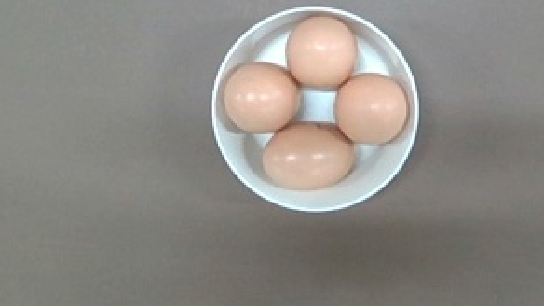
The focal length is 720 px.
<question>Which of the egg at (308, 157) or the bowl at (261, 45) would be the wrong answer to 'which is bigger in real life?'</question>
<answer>the egg</answer>
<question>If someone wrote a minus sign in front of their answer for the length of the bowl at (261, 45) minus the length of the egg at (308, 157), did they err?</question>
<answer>yes</answer>
